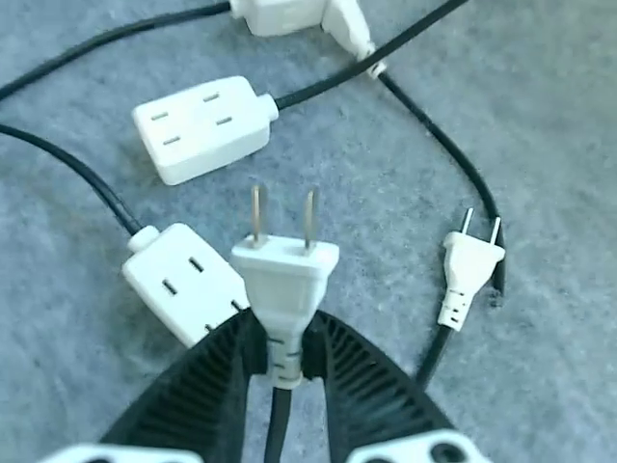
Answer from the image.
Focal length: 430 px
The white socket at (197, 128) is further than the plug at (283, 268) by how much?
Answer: ~70 mm
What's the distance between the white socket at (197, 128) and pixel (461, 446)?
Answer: ~146 mm
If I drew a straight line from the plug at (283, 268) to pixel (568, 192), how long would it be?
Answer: ~168 mm
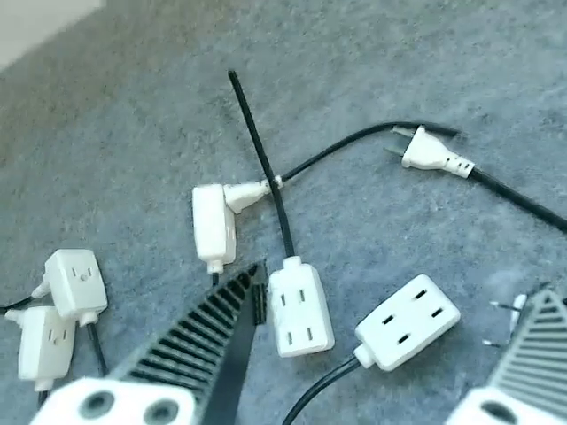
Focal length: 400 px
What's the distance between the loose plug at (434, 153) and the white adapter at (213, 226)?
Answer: ~154 mm
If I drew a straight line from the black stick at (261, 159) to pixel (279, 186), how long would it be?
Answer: ~25 mm
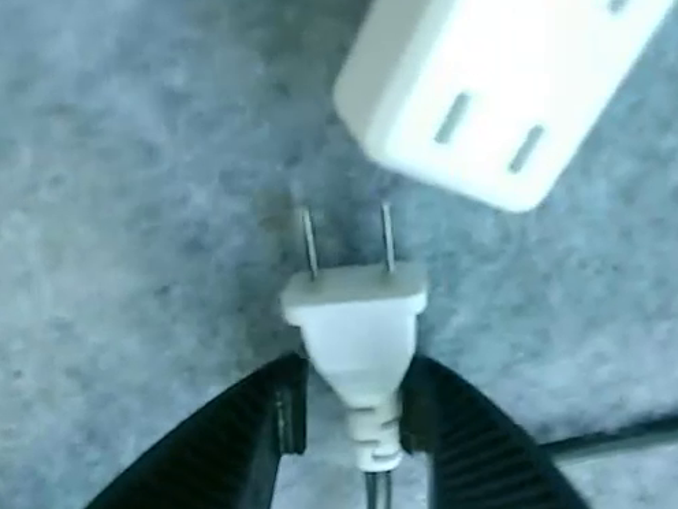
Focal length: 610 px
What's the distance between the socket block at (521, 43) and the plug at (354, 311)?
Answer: ~49 mm
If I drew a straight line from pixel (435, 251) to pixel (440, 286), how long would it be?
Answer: ~7 mm
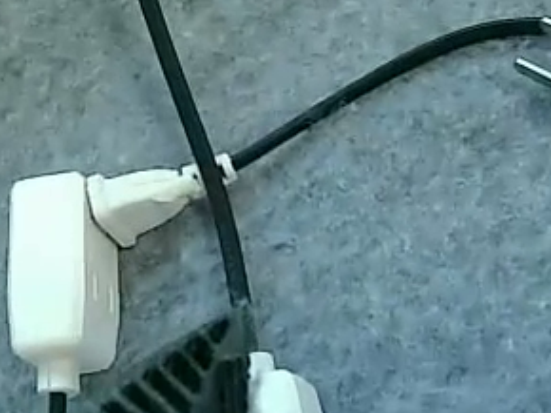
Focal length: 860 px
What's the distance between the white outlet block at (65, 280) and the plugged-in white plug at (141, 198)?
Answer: ~35 mm
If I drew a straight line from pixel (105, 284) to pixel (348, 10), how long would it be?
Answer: ~120 mm
